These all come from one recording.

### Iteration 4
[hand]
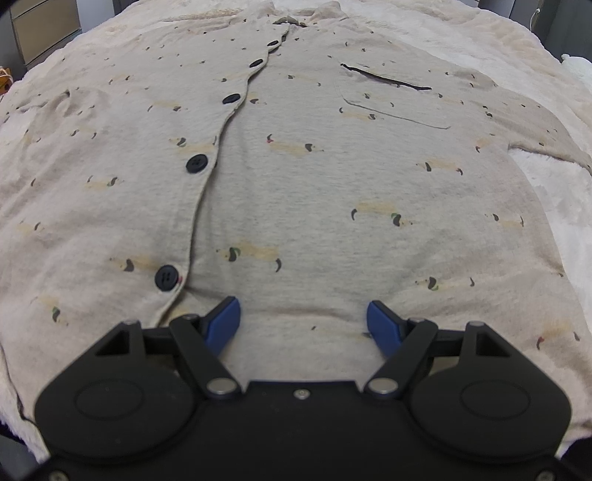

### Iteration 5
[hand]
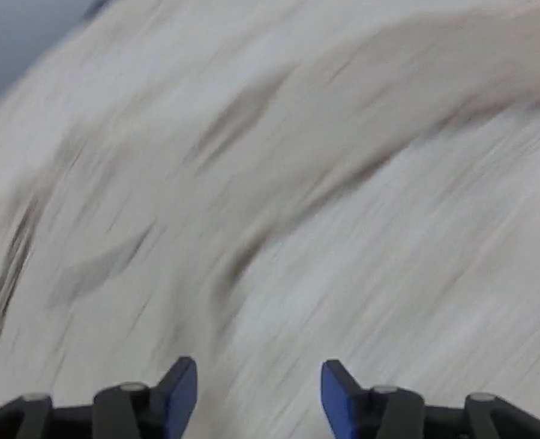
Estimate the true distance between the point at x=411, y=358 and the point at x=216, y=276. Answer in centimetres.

About 14.2 cm.

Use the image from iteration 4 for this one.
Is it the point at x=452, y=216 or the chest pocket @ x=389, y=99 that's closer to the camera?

The point at x=452, y=216.

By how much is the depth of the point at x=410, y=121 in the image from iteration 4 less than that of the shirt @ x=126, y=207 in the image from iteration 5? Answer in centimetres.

19.4 cm.

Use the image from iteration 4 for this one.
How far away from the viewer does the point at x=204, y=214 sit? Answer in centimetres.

About 14.7 cm.

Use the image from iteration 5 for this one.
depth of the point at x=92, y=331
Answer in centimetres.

About 31.6 cm.

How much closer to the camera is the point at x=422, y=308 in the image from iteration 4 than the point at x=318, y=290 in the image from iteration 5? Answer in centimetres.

10.6 cm.

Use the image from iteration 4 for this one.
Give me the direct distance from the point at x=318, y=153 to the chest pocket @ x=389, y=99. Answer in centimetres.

About 12.0 cm.

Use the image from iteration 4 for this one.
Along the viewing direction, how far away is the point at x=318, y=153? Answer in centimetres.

About 17.9 cm.

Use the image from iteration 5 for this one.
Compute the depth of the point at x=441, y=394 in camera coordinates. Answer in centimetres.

About 16.9 cm.

